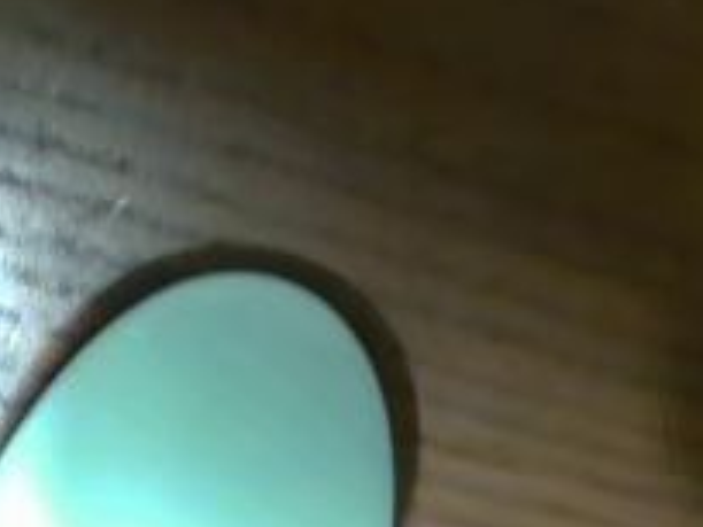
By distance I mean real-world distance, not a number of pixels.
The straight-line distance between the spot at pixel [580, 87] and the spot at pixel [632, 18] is 0.2 inches.
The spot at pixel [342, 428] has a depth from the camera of 3.3 inches.
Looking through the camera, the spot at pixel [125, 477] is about 3.2 inches away.
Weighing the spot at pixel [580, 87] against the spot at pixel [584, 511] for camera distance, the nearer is the spot at pixel [580, 87].
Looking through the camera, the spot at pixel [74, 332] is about 3.2 inches away.
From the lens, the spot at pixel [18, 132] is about 2.9 inches away.
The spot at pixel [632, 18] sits 2.9 inches from the camera.
